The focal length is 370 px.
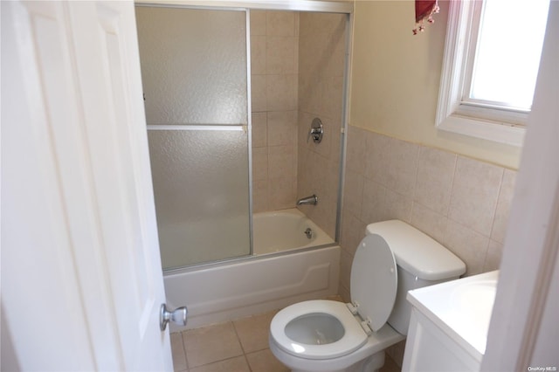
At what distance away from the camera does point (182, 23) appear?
192cm

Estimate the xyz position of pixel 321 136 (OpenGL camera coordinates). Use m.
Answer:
(0.31, 0.36, -2.70)

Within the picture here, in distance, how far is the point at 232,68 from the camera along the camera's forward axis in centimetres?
205

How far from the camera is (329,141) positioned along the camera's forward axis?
8.50 feet

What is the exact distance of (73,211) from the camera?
1.51 feet

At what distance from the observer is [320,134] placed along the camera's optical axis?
272cm

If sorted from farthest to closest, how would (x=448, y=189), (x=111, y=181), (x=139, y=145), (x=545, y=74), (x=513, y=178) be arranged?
(x=448, y=189)
(x=513, y=178)
(x=139, y=145)
(x=111, y=181)
(x=545, y=74)

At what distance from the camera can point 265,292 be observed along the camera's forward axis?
249 cm

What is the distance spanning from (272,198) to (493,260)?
2058 millimetres

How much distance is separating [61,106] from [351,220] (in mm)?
2112

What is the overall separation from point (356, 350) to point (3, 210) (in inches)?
61.6

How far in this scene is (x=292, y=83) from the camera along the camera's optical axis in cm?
304

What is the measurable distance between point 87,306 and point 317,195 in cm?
245

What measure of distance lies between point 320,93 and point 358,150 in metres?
0.66

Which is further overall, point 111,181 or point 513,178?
point 513,178

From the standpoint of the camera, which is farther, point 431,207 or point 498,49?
point 431,207

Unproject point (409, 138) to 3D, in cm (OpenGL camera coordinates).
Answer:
(62, 23, -179)

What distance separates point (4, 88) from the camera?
363 millimetres

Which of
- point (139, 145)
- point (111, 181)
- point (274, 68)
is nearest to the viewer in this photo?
point (111, 181)

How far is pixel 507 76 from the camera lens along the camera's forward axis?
4.54 ft

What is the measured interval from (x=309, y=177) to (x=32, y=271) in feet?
8.75

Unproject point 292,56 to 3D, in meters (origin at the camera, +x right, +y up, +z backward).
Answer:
(0.10, 1.04, -2.98)

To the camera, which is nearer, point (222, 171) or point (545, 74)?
point (545, 74)
